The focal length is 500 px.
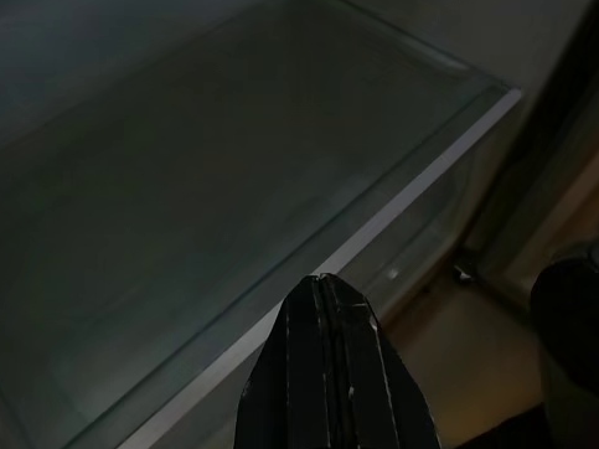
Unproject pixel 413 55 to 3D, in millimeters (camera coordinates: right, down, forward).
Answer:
(101, -150, 447)

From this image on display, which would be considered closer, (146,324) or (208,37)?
(146,324)

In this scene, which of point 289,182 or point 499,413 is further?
point 499,413

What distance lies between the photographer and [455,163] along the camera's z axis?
1.171 ft

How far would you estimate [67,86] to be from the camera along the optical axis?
16.40 inches

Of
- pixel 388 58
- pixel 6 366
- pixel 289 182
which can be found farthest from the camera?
pixel 388 58

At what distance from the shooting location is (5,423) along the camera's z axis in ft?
0.839

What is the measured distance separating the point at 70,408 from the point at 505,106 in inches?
14.57

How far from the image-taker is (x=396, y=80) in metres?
0.440

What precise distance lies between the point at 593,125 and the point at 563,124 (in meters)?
0.025

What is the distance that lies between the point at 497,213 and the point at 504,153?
86 mm

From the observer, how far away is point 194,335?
286 mm

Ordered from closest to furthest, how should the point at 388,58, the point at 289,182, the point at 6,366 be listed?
the point at 6,366 < the point at 289,182 < the point at 388,58

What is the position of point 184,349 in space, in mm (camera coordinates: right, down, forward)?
(-66, 71, 280)

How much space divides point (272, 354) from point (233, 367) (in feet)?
0.611

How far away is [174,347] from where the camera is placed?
0.282 meters

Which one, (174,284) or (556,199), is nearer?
(174,284)

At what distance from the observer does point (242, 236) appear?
0.339 meters

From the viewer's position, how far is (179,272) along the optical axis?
32.5 cm

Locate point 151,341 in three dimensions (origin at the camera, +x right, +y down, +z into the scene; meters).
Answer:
(-0.087, 0.070, 0.290)

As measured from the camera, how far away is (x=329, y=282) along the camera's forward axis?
98 millimetres

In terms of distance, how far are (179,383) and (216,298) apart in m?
0.061

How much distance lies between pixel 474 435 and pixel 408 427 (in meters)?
0.508
